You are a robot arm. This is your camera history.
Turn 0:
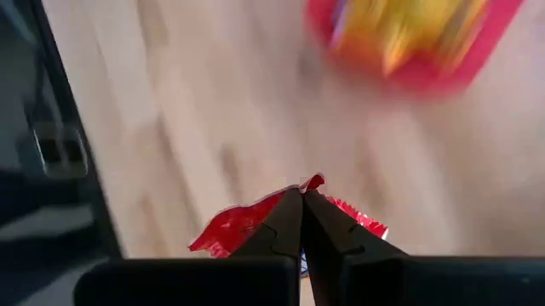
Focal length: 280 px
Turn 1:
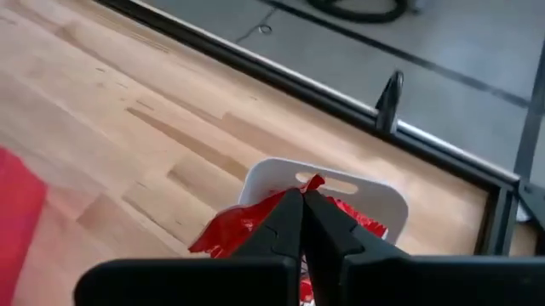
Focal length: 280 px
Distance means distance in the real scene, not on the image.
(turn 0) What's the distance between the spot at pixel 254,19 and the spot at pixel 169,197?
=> 19.2cm.
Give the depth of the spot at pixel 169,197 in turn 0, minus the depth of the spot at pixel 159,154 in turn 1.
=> -5.8cm.
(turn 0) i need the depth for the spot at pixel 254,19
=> 25.8cm.
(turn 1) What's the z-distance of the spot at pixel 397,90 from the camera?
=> 33.1cm.
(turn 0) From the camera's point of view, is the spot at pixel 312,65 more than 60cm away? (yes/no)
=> No.
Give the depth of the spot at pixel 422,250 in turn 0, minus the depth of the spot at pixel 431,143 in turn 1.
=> -10.1cm.
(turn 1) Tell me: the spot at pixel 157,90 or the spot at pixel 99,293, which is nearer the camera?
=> The spot at pixel 99,293.
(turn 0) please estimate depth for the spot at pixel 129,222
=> 28.6cm.
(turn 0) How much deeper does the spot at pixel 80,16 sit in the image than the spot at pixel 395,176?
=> 5.7cm.
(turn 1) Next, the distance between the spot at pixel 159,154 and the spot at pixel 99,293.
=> 32.4cm.
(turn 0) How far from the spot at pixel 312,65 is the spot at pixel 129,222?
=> 24.2cm.
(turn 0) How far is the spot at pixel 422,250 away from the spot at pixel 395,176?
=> 6.7cm.
